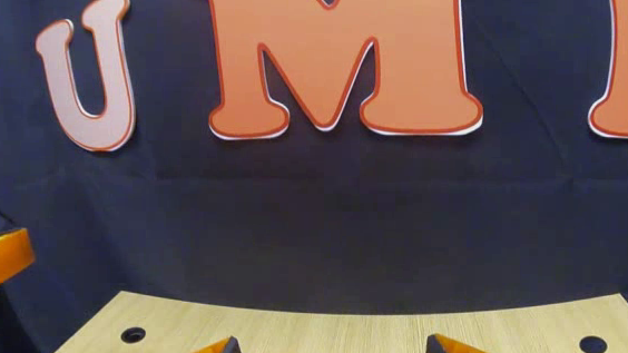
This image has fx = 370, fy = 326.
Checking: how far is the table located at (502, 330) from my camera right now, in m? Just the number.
0.516
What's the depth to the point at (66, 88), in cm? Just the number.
54.0
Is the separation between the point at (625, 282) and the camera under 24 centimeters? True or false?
False.
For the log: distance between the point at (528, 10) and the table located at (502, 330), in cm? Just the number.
57.5
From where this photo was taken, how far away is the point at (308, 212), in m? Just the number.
0.548
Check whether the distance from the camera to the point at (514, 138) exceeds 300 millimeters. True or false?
True.
